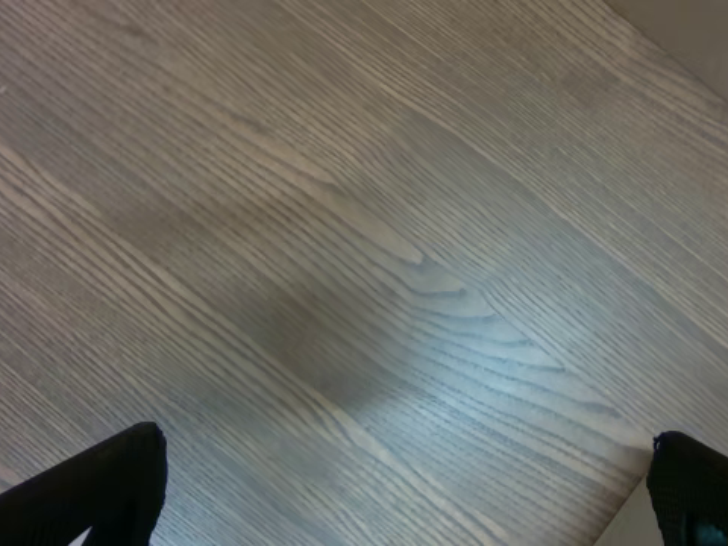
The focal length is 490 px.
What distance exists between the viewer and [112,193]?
36.4 centimetres

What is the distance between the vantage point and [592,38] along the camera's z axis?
1.236 ft

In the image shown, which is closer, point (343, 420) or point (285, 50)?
point (343, 420)

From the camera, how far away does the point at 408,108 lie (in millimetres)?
371

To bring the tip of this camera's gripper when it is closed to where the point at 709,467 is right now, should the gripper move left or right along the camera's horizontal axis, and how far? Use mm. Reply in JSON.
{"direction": "right", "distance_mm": 46}

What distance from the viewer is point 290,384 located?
1.150 ft

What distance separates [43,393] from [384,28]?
355 millimetres

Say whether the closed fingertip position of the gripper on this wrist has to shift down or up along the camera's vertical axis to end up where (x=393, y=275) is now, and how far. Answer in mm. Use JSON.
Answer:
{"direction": "up", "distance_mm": 32}

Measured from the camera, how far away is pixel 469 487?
13.54 inches

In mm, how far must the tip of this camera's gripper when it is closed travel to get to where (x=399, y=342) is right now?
260

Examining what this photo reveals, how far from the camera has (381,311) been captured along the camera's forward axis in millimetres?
356

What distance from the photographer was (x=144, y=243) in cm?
36.0

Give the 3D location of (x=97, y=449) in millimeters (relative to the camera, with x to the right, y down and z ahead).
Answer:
(-43, 29, 84)

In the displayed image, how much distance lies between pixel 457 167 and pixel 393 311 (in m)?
0.12

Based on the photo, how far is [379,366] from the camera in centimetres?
35.2

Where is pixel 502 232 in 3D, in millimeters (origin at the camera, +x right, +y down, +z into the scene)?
(104, -30, 362)

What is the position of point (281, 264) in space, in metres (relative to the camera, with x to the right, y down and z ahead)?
(-0.058, -0.006, 0.359)

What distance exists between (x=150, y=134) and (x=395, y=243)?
0.628 feet

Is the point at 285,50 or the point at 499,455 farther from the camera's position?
the point at 285,50

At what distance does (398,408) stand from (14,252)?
285 mm

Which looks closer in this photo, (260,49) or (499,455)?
(499,455)

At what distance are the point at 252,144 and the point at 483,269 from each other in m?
0.19

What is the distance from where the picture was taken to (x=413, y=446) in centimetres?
34.7

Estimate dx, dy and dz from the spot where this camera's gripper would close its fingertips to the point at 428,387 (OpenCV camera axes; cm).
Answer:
(3.8, 4.8, 25.6)

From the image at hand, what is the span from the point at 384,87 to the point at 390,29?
4.7cm
